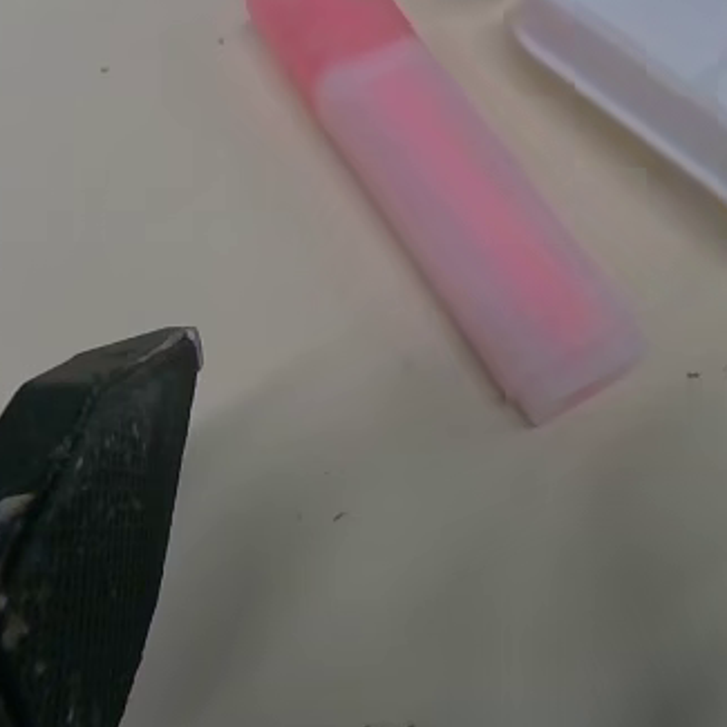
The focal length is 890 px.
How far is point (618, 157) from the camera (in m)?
0.176
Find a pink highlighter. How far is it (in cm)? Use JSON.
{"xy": [529, 298], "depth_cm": 15.3}
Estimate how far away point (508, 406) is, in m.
0.147
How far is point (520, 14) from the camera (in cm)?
18.9
